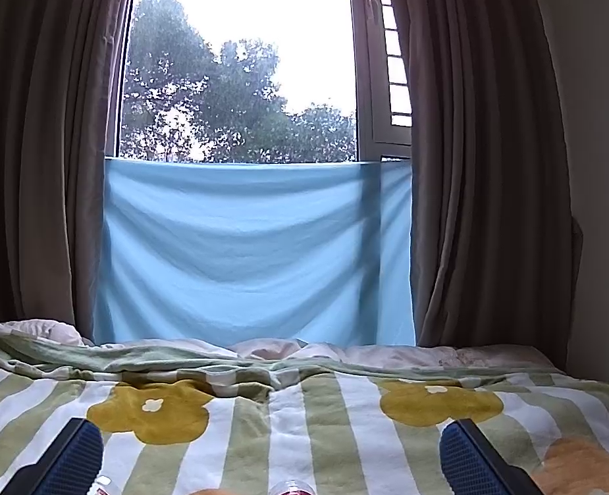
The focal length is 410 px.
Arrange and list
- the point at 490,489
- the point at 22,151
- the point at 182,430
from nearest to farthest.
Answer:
the point at 490,489
the point at 182,430
the point at 22,151

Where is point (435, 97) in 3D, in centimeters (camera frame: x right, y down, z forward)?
(38.1, -44.2, 107.0)

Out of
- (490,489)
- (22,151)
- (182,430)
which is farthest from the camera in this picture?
(22,151)

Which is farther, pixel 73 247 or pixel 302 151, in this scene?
pixel 302 151

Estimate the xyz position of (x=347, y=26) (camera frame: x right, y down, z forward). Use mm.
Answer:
(166, -797, 1286)

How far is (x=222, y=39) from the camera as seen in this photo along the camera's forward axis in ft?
4.158

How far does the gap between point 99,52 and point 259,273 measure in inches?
36.36

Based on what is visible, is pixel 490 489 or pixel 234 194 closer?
pixel 490 489

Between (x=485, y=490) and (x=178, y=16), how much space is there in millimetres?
1565

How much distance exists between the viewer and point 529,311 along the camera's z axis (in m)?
1.121

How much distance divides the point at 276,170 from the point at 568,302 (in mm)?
1020

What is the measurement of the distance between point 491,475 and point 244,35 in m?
1.459

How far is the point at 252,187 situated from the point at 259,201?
1.85 inches

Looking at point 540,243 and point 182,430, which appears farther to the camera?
point 540,243

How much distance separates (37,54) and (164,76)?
0.470m

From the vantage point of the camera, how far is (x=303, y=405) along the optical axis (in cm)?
68.7

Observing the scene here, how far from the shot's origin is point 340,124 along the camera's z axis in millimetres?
1309

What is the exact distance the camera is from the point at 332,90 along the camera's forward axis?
1.301m

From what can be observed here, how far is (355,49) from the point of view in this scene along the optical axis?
1.249 m

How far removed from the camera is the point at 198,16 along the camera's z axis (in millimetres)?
1256

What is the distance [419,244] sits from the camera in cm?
116.5

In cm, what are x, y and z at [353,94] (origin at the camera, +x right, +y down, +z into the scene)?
(17.4, -52.5, 130.4)

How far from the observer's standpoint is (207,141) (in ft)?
4.196
